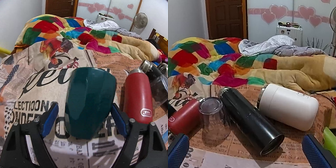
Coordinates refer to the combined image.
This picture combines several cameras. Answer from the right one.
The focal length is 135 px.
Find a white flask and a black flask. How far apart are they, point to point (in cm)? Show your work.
White flask: pixel (289, 106), depth: about 28.2 cm
Black flask: pixel (251, 121), depth: about 27.2 cm
Gap across the image: about 8.9 cm
Depth gap = 28.2 - 27.2 = 1.0 cm
Straight-line distance = sqrt(gap across the image^2 + depth gap^2) = sqrt(8.9^2 + 1.0^2) = 9.0 cm
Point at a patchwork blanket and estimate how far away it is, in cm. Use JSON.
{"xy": [227, 63], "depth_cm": 80.9}
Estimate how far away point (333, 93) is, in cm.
52.8
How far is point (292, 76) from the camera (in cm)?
61.8
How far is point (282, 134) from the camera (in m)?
0.247
